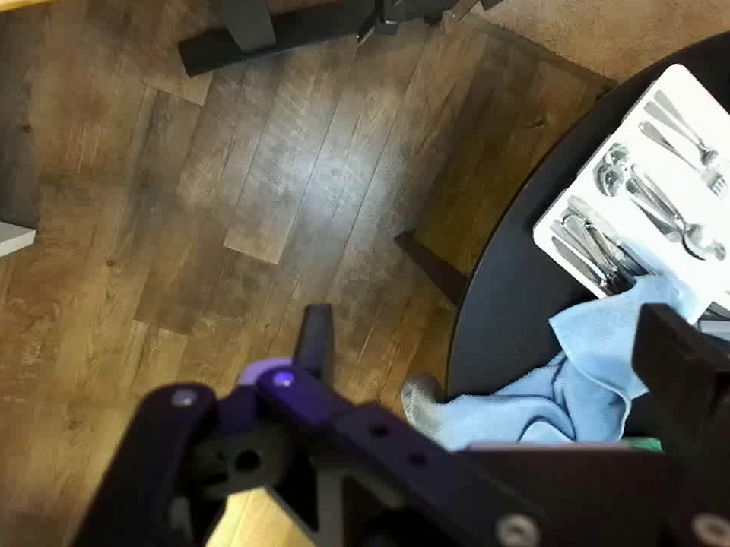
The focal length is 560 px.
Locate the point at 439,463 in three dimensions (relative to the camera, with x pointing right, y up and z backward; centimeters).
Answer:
(1.2, -2.9, -8.6)

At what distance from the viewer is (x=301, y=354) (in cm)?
13.0

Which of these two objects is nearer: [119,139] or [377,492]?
[377,492]

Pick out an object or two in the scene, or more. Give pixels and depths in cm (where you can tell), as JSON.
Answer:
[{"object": "blue cloth", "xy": [595, 333]}, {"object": "round black table", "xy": [511, 333], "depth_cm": 54.2}]

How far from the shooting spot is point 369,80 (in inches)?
44.88

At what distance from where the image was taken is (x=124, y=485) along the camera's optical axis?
0.088 meters

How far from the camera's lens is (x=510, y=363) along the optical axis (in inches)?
21.57

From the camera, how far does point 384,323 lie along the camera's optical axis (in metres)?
1.262

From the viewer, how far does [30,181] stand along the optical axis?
1123 millimetres

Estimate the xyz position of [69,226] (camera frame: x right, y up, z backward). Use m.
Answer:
(-0.595, 0.096, -1.148)

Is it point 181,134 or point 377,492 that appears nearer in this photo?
point 377,492

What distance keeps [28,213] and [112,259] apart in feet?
0.579

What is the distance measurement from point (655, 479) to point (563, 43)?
3.973ft

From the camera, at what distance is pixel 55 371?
47.78 inches

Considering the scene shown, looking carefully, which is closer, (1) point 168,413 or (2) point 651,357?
(1) point 168,413

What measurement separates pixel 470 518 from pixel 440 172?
3.807 ft

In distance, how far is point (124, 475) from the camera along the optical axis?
90mm

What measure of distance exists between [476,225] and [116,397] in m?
0.875
